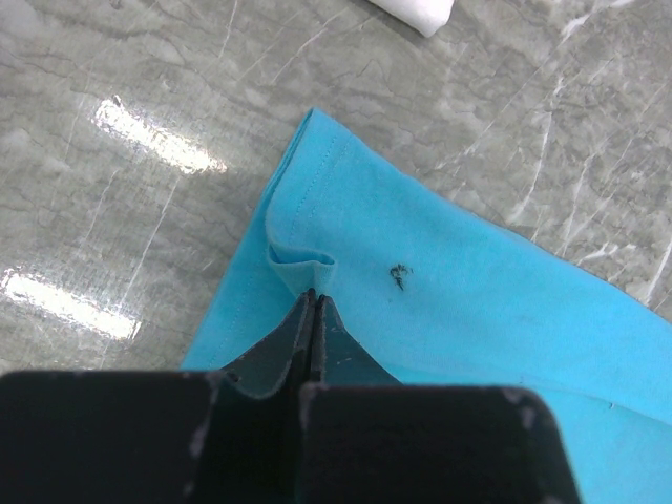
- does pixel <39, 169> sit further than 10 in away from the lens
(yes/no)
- no
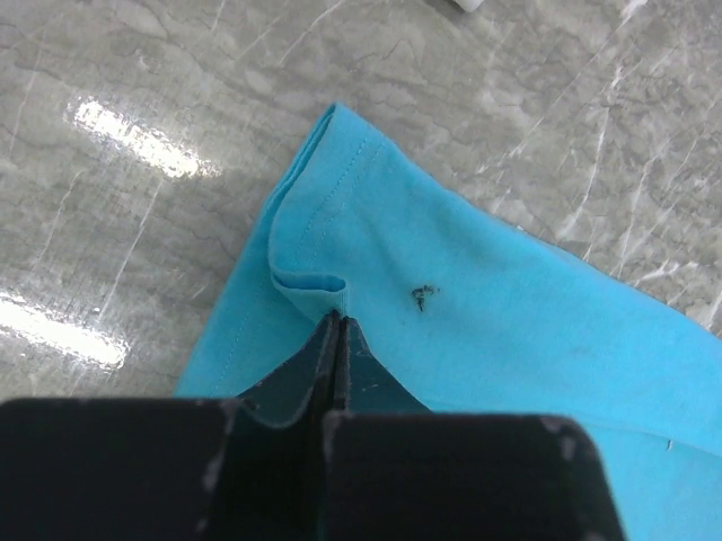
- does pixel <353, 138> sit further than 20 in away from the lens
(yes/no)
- no
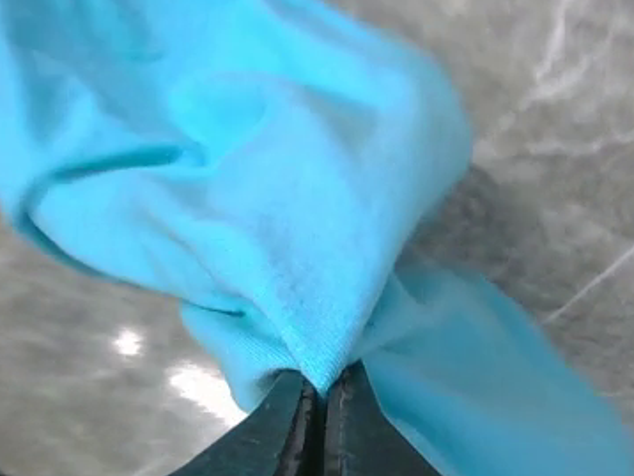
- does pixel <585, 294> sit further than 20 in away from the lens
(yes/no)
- no
